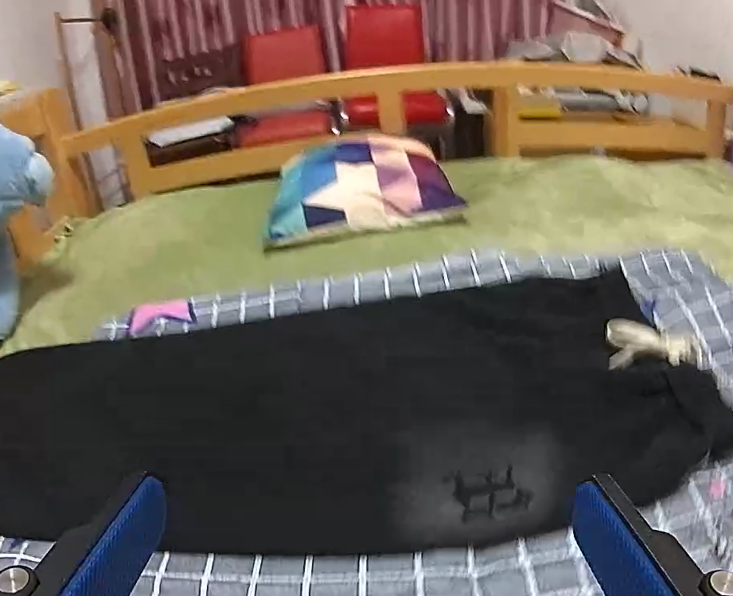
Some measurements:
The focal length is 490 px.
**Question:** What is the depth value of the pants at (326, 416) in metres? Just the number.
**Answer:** 0.458

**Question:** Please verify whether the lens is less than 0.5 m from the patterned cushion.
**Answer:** no

